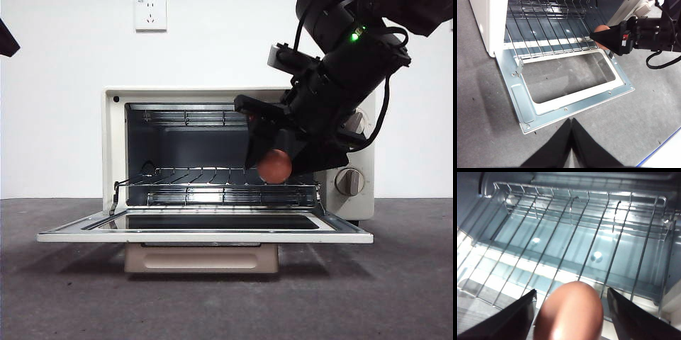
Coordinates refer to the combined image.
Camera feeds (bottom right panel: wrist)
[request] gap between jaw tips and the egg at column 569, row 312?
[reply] 2.9 cm.
